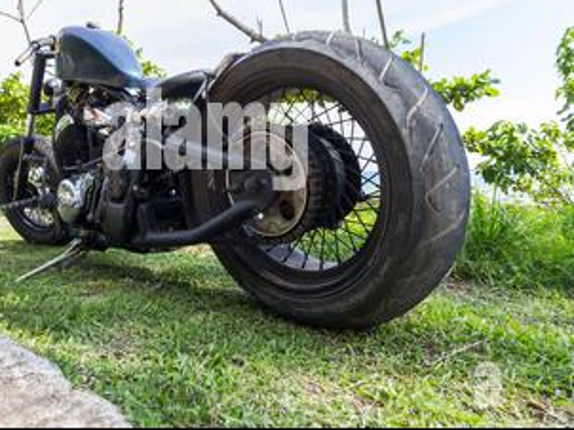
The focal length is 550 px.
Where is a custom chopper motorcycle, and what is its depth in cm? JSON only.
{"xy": [248, 215], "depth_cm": 163.3}
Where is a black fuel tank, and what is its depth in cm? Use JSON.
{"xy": [97, 59], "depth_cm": 229.3}
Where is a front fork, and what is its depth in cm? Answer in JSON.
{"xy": [35, 101], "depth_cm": 278.0}
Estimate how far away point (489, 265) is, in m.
2.331
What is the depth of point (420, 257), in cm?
143.2
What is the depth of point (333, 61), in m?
1.562
